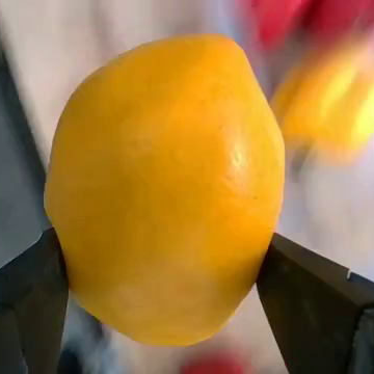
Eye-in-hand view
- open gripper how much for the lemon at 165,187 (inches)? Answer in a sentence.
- Side to side, the width of the lemon at 165,187 is about 2.4 in.
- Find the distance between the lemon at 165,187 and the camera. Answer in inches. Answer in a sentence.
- The lemon at 165,187 lies at roughly 2.9 in from the camera.
